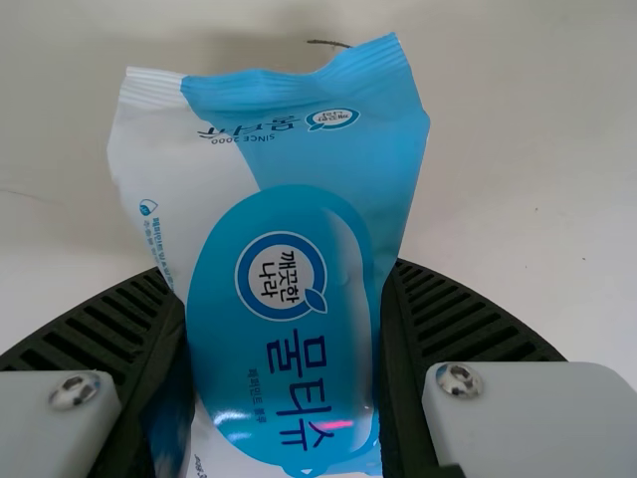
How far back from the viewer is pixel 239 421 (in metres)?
0.093

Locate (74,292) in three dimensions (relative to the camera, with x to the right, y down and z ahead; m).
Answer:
(-0.093, 0.023, 0.146)

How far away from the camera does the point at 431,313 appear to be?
0.092 meters

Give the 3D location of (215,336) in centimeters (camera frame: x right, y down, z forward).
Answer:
(-2.4, 2.4, 9.0)

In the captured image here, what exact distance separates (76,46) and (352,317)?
132 millimetres

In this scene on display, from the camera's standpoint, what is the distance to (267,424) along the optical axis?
3.66 inches

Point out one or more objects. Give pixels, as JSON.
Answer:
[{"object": "wet wipes pack", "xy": [324, 150]}]

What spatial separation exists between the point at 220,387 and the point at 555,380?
0.069 m

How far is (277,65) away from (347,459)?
0.427ft

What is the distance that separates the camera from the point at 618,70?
16.5cm

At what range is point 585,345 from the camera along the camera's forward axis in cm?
18.3

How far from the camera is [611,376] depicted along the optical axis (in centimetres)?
6.4

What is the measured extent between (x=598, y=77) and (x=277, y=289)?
0.169 meters

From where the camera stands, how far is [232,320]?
3.52 inches

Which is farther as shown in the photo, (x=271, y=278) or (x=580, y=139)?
(x=580, y=139)

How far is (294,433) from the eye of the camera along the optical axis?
0.307ft

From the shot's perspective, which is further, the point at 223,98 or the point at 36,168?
the point at 36,168
